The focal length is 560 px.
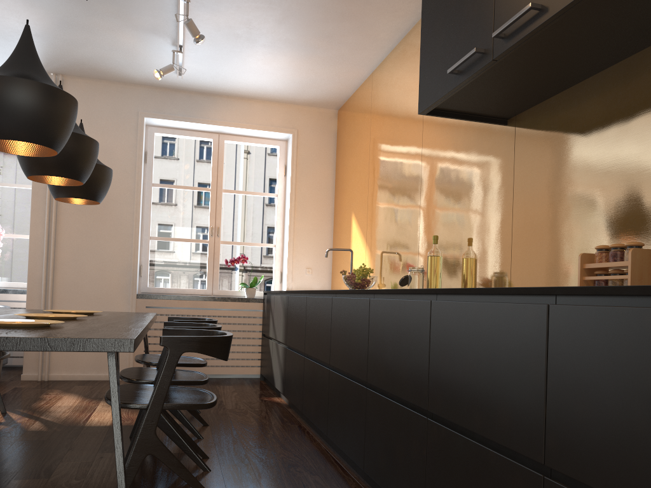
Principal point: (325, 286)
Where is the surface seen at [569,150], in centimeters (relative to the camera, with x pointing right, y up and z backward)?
(101, 56, -233)

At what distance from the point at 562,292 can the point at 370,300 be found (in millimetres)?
1300

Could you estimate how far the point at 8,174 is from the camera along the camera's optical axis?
53.9 meters

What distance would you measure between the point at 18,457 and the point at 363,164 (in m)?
3.43

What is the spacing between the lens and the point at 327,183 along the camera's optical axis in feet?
19.0

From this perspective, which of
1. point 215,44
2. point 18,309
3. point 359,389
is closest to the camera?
point 359,389

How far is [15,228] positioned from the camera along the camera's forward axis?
53.8 meters

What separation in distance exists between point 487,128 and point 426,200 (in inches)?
30.0

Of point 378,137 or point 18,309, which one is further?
point 378,137

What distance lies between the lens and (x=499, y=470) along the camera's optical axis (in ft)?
4.90

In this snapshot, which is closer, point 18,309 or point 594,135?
point 594,135

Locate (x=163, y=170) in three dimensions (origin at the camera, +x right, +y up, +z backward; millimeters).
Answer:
(-15787, 11290, -54856)

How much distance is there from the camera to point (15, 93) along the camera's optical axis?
2.14m

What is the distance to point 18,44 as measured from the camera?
2.30 m

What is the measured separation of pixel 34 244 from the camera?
508 cm

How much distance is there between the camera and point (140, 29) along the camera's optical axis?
13.7 feet

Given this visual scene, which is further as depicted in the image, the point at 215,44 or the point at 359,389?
the point at 215,44

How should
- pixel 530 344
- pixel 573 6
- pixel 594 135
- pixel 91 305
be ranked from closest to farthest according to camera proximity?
1. pixel 530 344
2. pixel 573 6
3. pixel 594 135
4. pixel 91 305

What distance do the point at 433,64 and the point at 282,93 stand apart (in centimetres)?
311

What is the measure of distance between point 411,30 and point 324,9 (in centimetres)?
66

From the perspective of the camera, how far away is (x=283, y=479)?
8.49ft

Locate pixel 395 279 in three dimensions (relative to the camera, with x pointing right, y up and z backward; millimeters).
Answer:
(510, 51, -4120)

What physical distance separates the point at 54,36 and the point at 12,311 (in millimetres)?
2235
